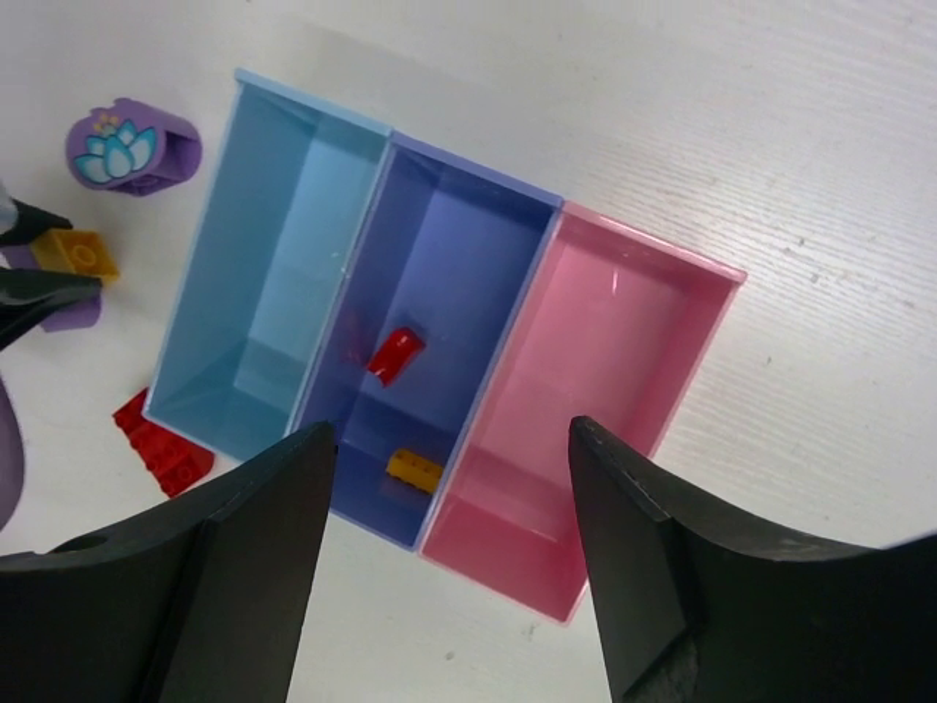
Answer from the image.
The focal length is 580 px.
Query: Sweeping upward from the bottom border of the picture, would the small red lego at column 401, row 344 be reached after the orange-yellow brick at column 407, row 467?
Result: Yes.
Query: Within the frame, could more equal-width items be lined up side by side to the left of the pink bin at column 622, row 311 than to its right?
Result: Yes.
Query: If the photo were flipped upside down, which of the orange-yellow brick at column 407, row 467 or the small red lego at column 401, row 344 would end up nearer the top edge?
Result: The orange-yellow brick.
